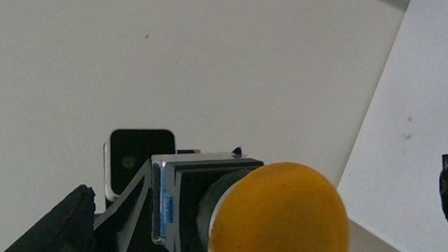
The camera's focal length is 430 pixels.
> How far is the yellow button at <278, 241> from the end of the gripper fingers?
1.4 centimetres.
